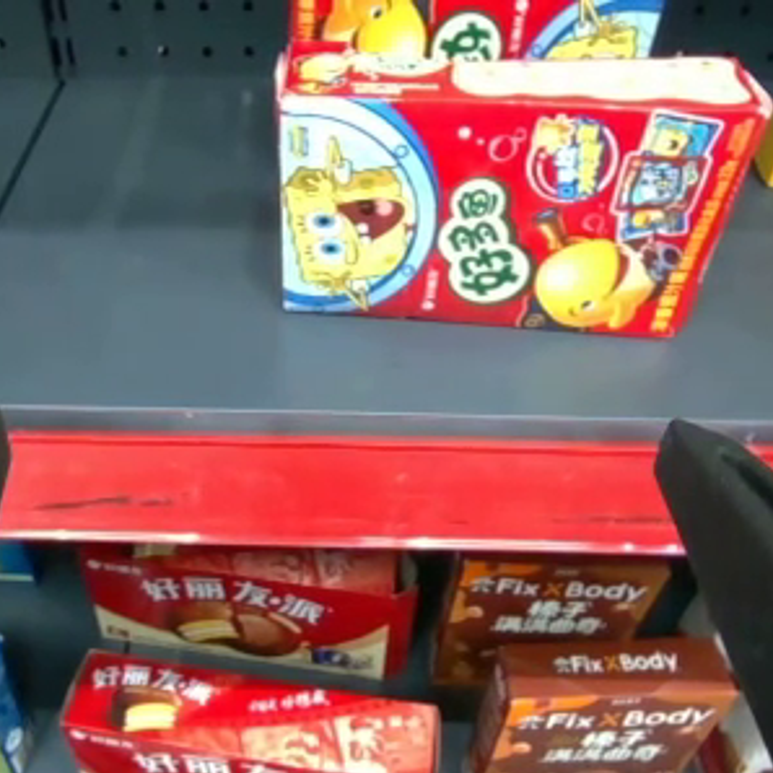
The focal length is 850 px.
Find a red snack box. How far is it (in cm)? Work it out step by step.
Position in the image: (517, 182)
Endpoints: (280, 181), (731, 199)
Size in the image = √((731 - 280)² + (199 - 181)²) = 451 px
Actual size ≈ 16.0 cm
Depth = focal length × actual size / size in the image = 850 × 16.0 / 451 = 30.2 cm
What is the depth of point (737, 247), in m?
0.382
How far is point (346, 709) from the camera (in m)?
0.639
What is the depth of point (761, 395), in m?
0.316
